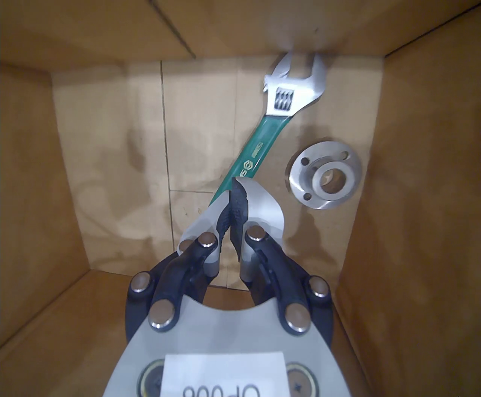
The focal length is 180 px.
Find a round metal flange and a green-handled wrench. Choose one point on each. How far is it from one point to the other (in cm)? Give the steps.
Round metal flange: pixel (314, 168), depth ≈ 13.5 cm
Green-handled wrench: pixel (288, 94), depth ≈ 12.7 cm
Gap across the image ≈ 5.8 cm
Depth gap = 13.5 - 12.7 = 0.8 cm
Distance = √(gap across the image² + depth gap²) = √(5.8² + 0.8²) = 5.9 cm
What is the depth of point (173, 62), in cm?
14.3
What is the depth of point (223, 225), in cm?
11.2
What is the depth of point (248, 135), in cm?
15.0
